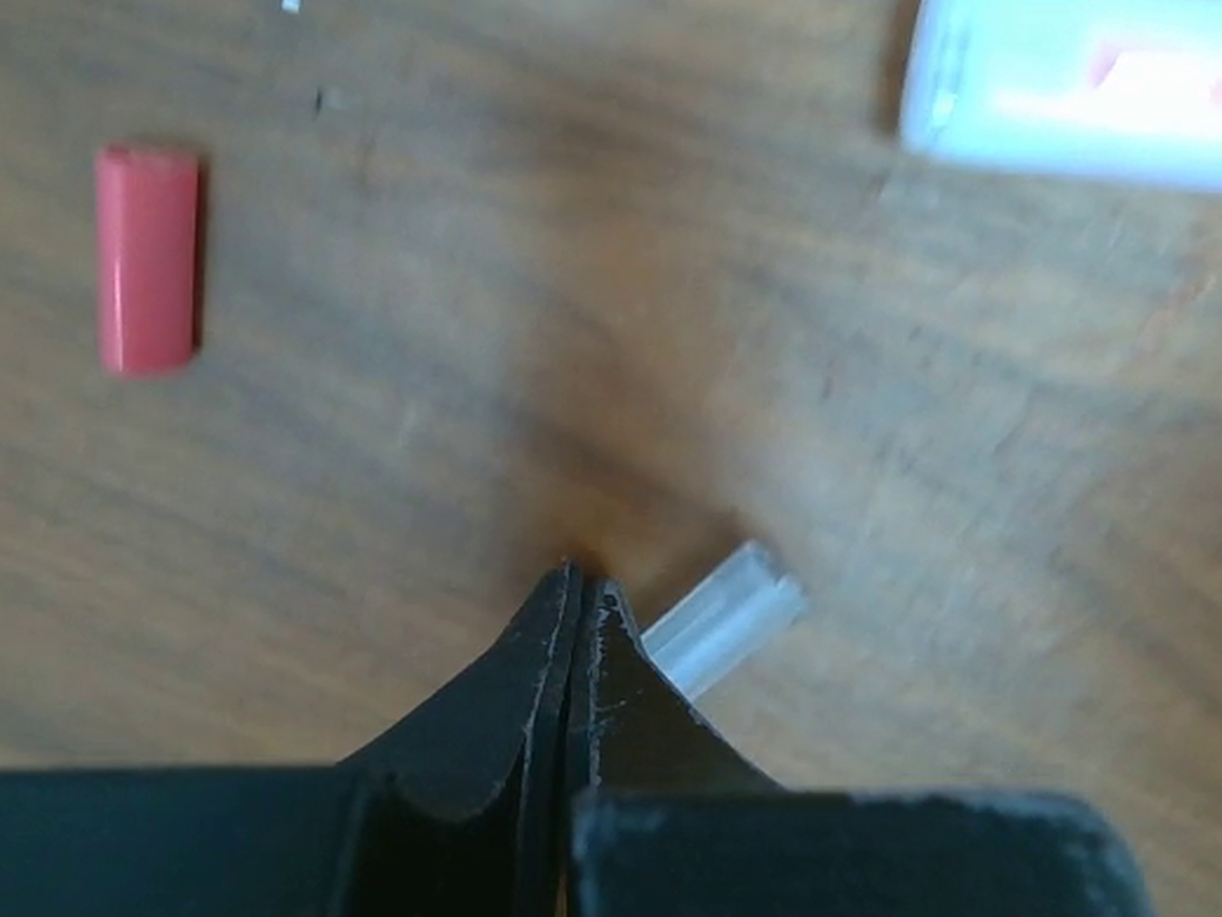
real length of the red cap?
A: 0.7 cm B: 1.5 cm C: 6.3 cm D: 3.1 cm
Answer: D
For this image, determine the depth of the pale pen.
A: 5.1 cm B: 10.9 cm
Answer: B
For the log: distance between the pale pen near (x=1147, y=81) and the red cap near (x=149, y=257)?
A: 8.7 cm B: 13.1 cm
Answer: B
